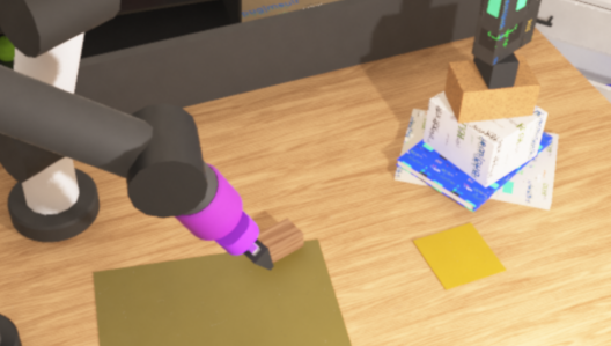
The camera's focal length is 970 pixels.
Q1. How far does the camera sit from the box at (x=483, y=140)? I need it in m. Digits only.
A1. 1.46

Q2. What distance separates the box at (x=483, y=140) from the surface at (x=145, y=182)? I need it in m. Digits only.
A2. 0.64

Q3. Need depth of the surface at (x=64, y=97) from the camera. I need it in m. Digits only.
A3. 0.97

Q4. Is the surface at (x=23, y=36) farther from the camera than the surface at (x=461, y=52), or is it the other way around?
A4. surface at (x=461, y=52)

